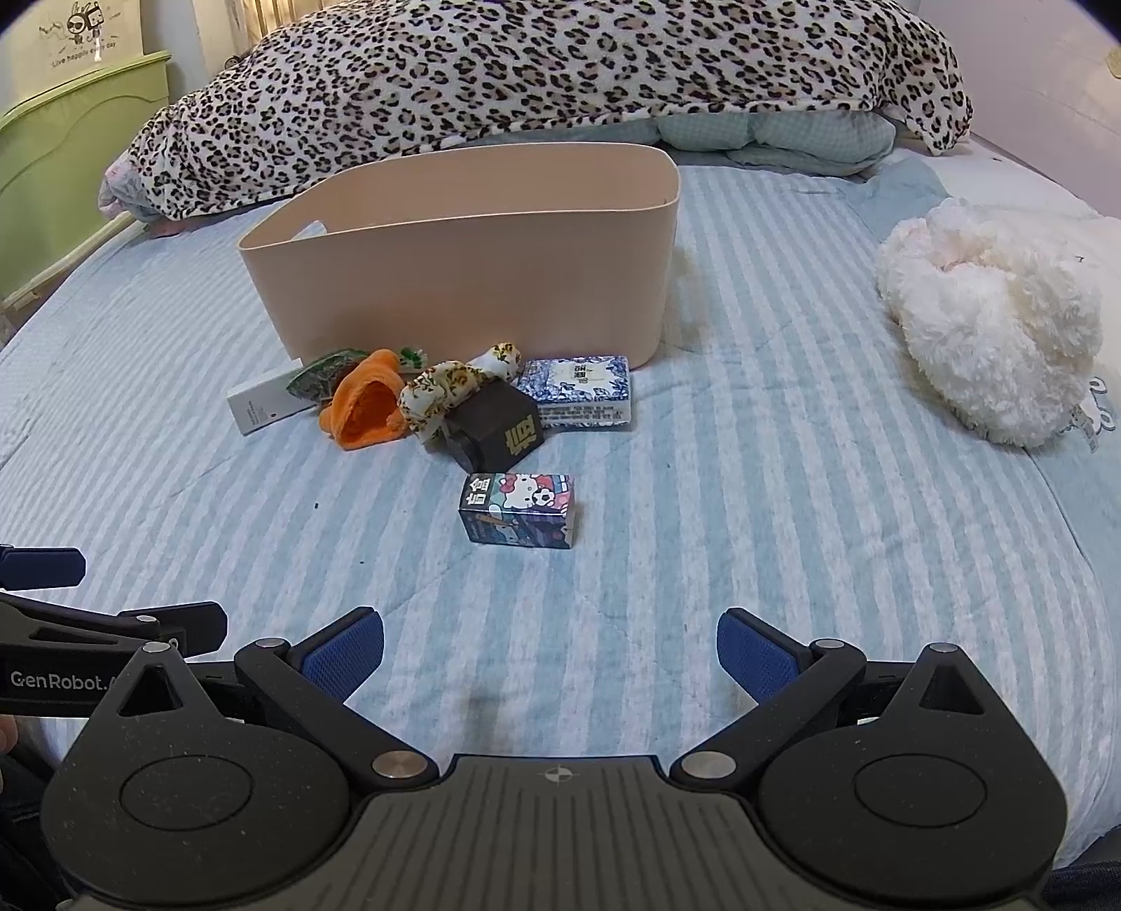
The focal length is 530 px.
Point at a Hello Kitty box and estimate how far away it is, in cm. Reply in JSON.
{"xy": [518, 507], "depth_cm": 22.9}
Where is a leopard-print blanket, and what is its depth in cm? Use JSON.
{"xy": [547, 76], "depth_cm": 52.7}
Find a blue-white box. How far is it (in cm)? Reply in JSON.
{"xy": [581, 392], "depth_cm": 27.6}
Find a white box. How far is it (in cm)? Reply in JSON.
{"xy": [256, 411], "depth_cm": 31.0}
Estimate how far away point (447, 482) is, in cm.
27.4
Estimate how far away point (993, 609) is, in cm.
19.5
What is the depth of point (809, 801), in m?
0.048
